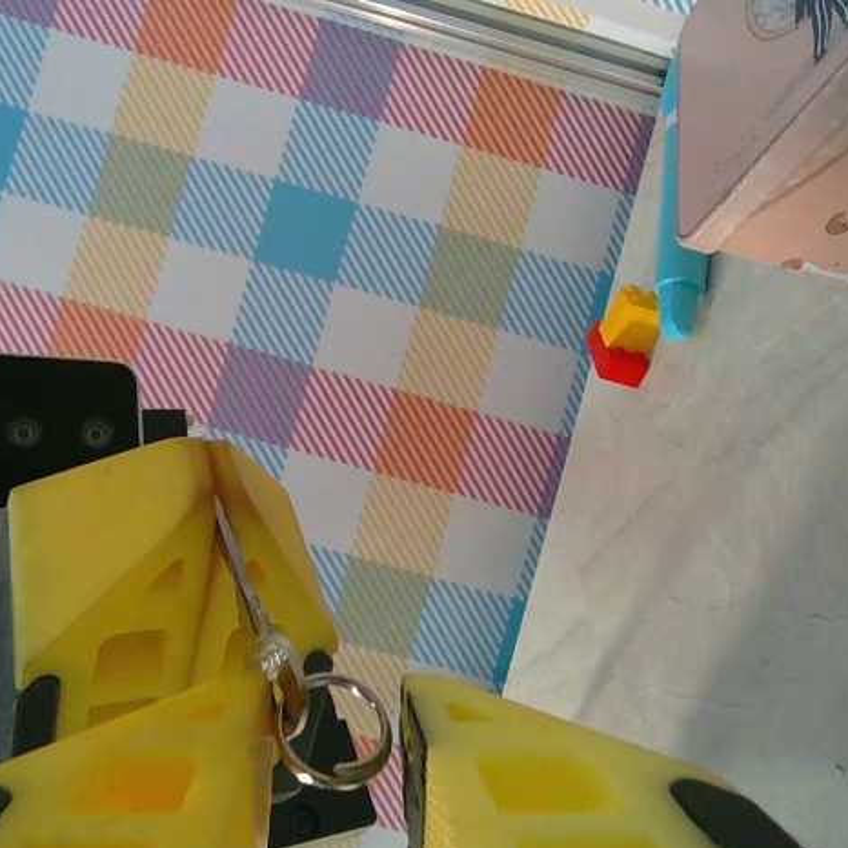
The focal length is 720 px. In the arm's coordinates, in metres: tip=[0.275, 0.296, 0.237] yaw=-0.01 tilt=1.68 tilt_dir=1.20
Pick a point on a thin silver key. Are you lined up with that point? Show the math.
Thin silver key: pixel (242, 565)
Where the gripper would land if lowered straight down: (336, 709)
Gap right in the picture ≈ 0.012 m (measured parallel to the ground, though from here the point appears left of the landing spot)
Gap up in the picture ≈ 0.011 m
Picture right, in the arm's axes = (cos(yaw), sin(yaw)) = (cos(-0.01), sin(-0.01)) = (1.000, -0.010)
Picture up, in the arm's axes = (-sin(yaw), cos(yaw)) = (0.010, 1.000)
Move = gap right × picture right + gap up × picture up = 0.012 × (1.000, -0.010) + 0.011 × (0.010, 1.000) = (0.012, 0.011) m
Target = tip + move = (0.275, 0.296) + (0.012, 0.011) = (0.287, 0.307) m
Distance to move = √(0.012² + 0.011²) = 0.016 m
Lined up (within 0.02 m)? 0.016 < 0.02, so yes
